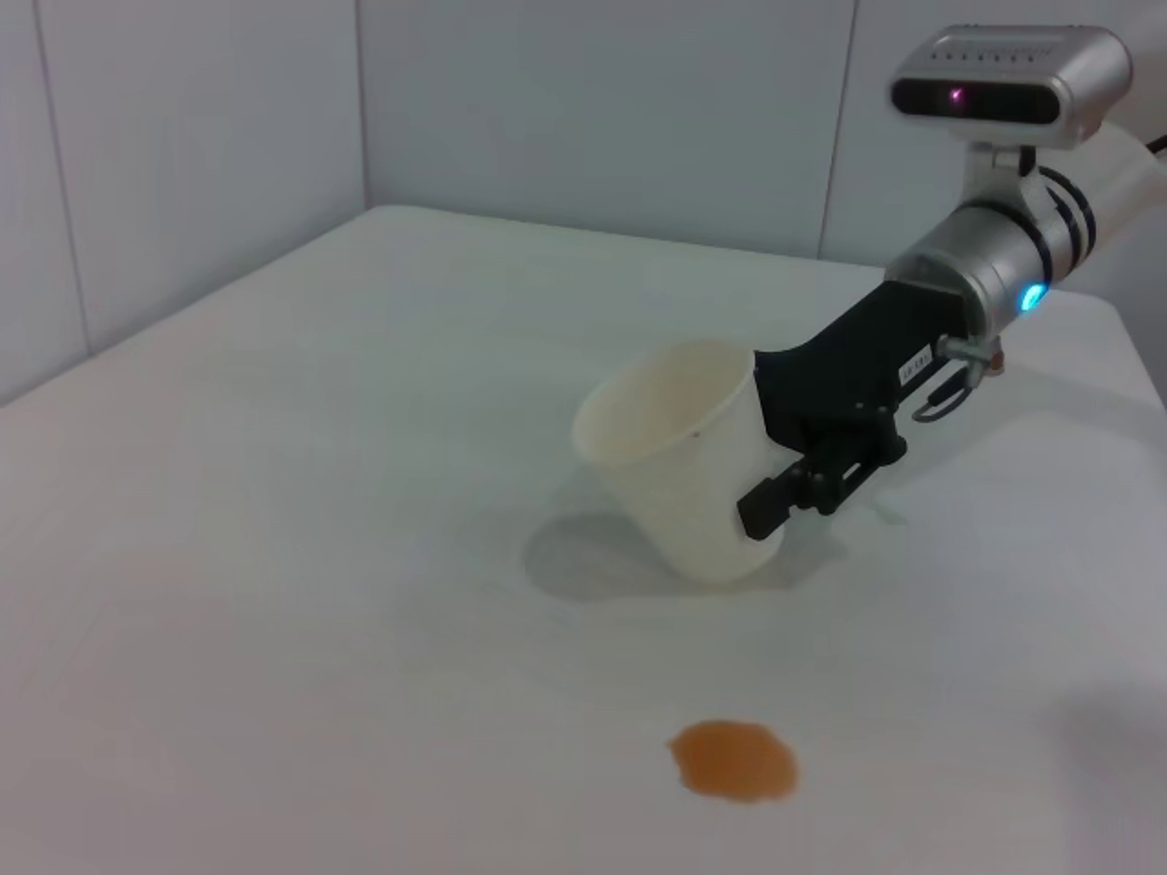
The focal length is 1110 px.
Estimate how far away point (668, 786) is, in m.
0.356
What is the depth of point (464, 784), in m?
0.350
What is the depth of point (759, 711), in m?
0.392
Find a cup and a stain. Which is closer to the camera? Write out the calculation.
Cup: at (670, 418), depth ≈ 46.1 cm
Stain: at (732, 761), depth ≈ 36.9 cm
Compare the depths: 36.9 < 46.1
Closer: stain
